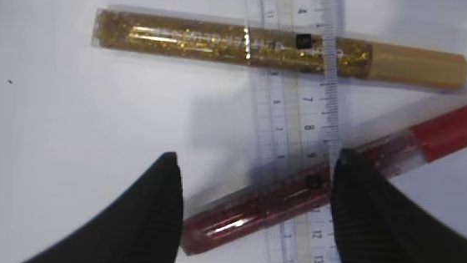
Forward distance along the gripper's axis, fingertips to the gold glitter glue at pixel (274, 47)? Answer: 3.4 centimeters.
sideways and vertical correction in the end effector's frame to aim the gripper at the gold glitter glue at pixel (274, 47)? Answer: Right 0.7 centimeters / up 2.3 centimeters.
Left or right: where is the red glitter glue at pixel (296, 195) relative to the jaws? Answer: Right.
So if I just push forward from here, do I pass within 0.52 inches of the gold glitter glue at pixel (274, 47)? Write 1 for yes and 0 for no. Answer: 0
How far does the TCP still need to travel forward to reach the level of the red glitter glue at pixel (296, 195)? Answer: 1.8 centimeters.
